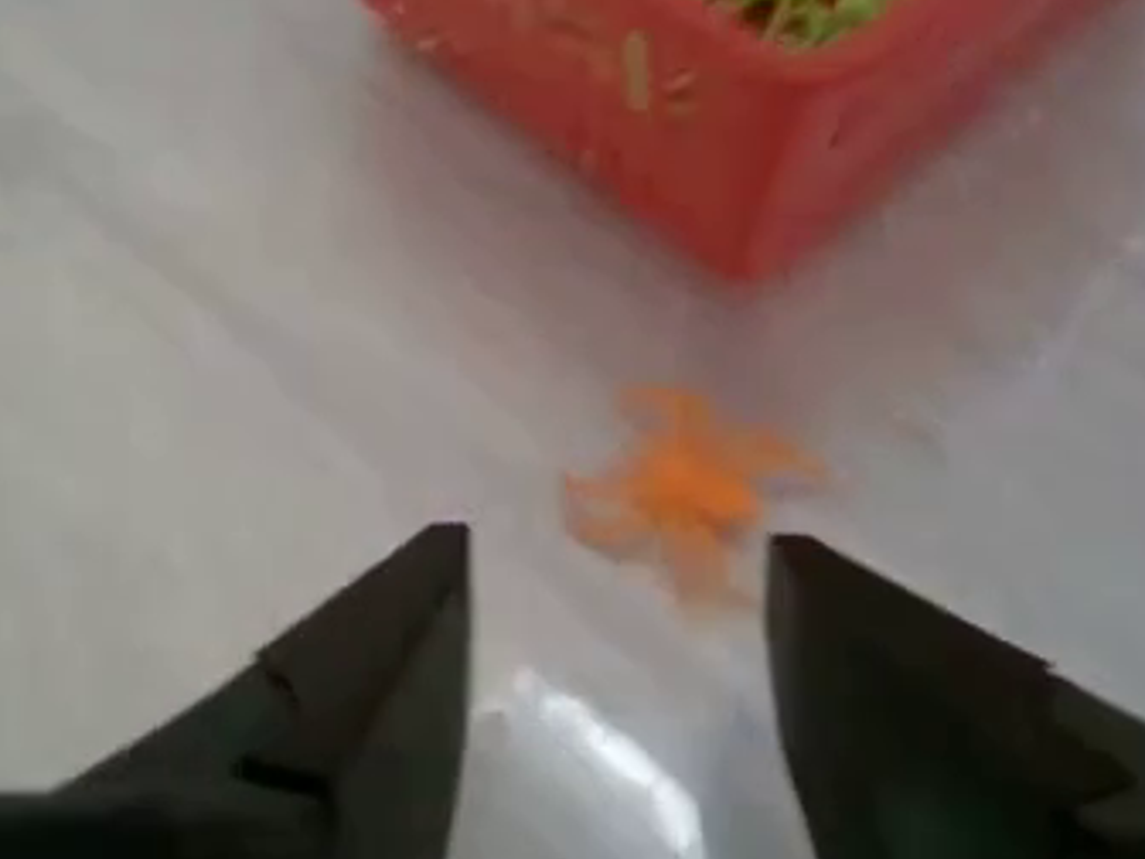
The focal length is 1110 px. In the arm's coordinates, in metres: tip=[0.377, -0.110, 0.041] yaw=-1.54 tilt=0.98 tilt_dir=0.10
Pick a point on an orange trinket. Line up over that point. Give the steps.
Orange trinket: at (686, 489)
Spot straight below the gripper: (645, 692)
Offset right in the image: about 0.007 m
Offset up in the image: about 0.028 m
Image right, in the arm's axes = (cos(yaw), sin(yaw)) = (cos(-1.54), sin(-1.54)) = (0.031, -1.000)
Image up, in the arm's axes = (-sin(yaw), cos(yaw)) = (1.000, 0.031)
Move = offset right * image right + offset up * image up = 0.007 * (0.031, -1.000) + 0.028 * (1.000, 0.031) = (0.028, -0.006) m
Goal = tip + move = (0.377, -0.110) + (0.028, -0.006) = (0.405, -0.116) m
Distance to move = sqrt(0.028^2 + (-0.006)^2) = 0.029 m
Lined up to begin with (within 0.02 m)? 0.029 >= 0.02, so no
